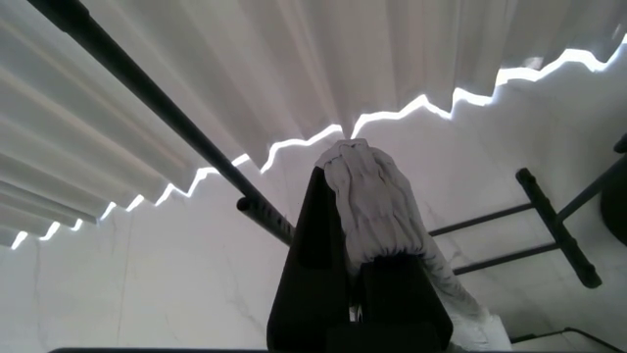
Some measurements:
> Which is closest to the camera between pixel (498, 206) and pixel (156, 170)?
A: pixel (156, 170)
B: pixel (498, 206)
B
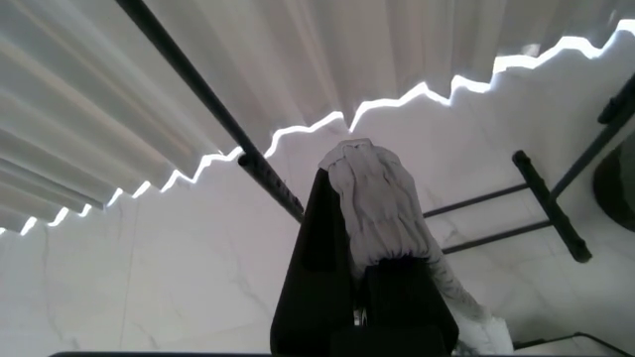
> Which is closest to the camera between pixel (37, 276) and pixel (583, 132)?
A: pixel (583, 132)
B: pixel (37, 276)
A
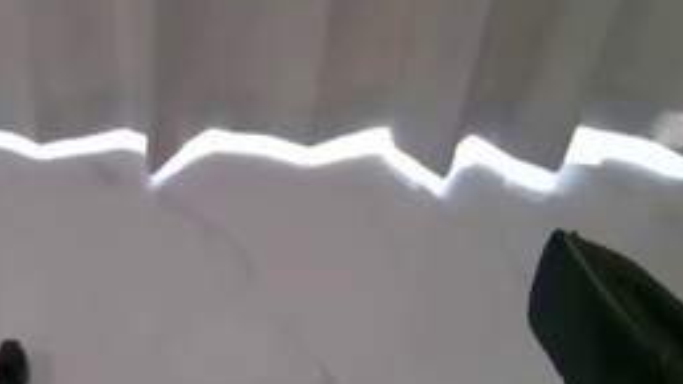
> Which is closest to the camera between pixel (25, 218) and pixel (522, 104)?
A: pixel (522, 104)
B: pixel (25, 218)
B
